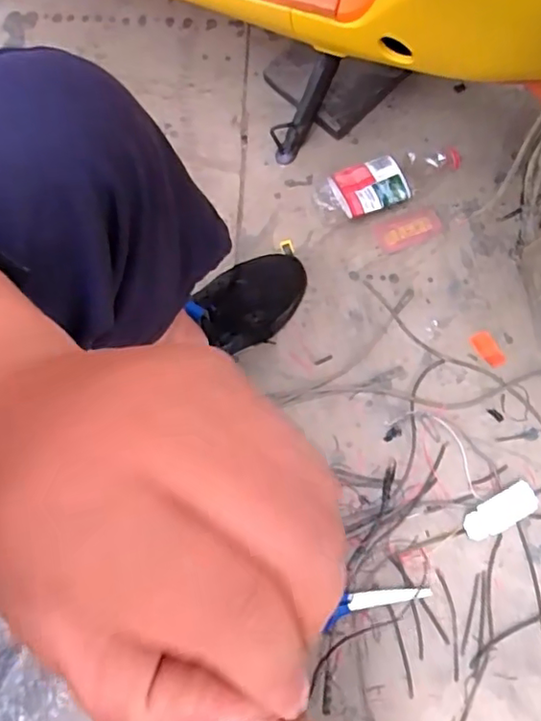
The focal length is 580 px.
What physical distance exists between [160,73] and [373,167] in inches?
15.27

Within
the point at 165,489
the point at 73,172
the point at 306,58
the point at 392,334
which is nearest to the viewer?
the point at 165,489

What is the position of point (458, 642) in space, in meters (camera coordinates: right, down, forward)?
(0.211, 0.314, 0.659)

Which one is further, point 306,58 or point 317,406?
point 306,58

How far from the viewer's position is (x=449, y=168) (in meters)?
0.797

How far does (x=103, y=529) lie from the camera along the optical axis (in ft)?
0.362

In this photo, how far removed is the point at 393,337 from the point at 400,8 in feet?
1.244

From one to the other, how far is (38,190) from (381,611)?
59.2 centimetres

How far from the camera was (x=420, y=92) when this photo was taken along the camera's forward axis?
0.835 metres

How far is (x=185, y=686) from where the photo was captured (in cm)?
13.3

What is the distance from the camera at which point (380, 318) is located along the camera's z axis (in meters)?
0.760

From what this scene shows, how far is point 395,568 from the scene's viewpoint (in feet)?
2.241

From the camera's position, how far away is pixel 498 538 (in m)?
0.681

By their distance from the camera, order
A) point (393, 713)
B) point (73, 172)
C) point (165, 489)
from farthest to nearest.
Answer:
point (393, 713) > point (73, 172) > point (165, 489)

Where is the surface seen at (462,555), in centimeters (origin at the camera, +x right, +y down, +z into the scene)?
(22.5, 22.6, 68.0)

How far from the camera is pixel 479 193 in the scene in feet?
2.602

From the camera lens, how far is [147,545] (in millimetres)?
111

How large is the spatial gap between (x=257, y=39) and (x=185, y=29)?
12.1 centimetres

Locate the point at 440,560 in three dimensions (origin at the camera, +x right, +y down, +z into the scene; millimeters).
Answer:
(199, 231, 680)

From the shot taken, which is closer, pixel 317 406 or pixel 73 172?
pixel 73 172

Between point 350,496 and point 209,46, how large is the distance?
705mm

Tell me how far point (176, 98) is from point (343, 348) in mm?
478

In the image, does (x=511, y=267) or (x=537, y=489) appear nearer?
(x=537, y=489)
